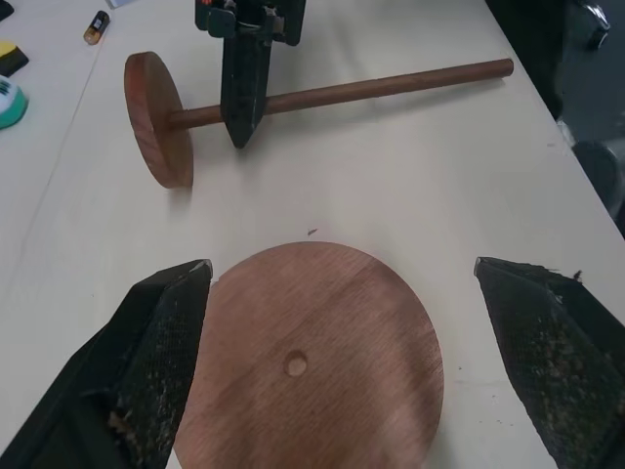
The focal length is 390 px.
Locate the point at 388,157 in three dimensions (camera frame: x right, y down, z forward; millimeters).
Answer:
(51, -52, 256)

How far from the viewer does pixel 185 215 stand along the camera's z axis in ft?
0.90

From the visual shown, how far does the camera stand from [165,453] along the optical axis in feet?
0.23

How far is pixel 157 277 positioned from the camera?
0.08 meters

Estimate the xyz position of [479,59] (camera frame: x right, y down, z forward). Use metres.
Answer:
(0.123, -0.130, 0.278)

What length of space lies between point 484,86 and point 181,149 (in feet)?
0.72

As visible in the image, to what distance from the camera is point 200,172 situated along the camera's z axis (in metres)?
0.29

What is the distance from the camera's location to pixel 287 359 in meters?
0.20

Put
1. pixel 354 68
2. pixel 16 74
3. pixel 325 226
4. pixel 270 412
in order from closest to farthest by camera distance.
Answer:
pixel 270 412 → pixel 325 226 → pixel 354 68 → pixel 16 74

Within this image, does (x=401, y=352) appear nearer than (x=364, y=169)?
Yes

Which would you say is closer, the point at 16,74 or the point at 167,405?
the point at 167,405

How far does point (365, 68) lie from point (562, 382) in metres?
0.28

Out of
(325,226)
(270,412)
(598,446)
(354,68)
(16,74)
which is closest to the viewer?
(598,446)

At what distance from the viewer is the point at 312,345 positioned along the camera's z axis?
7.72 inches

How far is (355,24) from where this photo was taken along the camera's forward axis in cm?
32.5

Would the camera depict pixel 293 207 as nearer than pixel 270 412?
No

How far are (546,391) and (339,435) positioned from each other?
0.401 feet

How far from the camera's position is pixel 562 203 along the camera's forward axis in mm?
217

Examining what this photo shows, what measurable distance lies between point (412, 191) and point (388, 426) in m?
0.14

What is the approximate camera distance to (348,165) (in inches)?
10.27

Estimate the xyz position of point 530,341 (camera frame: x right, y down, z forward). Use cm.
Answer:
(4.4, 2.1, 7.7)

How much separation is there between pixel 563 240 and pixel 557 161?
0.181 feet

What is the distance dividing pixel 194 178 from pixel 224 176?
24 mm
